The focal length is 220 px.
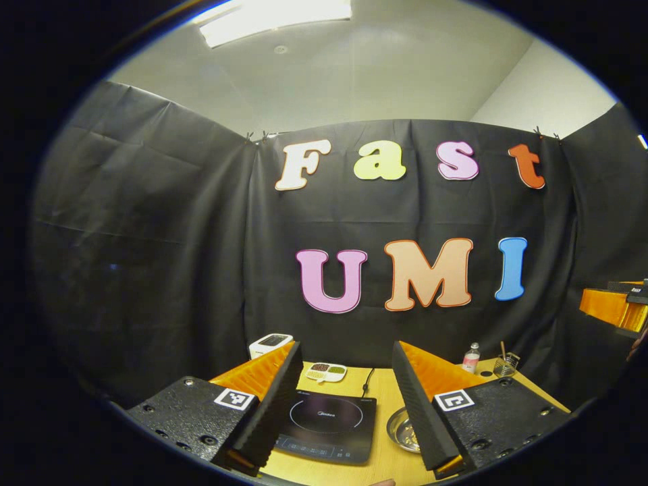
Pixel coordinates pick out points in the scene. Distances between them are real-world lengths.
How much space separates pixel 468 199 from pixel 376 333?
2.288 feet

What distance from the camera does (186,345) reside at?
0.64 metres

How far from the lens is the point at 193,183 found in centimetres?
77.3

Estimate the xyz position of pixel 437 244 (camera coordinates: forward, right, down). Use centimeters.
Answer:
(70.2, 40.6, 0.5)

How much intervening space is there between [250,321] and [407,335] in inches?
28.28

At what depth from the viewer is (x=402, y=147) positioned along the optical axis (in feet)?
2.60

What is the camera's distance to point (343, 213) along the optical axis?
853mm

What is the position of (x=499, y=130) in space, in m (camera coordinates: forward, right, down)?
(0.617, 0.792, -0.616)

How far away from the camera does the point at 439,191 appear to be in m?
0.72

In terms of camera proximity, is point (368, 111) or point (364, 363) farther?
point (368, 111)

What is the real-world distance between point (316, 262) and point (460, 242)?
0.56 m

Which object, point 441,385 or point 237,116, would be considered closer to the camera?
point 441,385

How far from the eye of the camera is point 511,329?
0.56m

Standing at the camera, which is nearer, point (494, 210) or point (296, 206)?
point (494, 210)

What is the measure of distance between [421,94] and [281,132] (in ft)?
4.36

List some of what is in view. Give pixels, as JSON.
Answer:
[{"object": "induction cooktop", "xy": [329, 428]}]

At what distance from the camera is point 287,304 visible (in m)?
0.90

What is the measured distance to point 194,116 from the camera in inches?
28.94
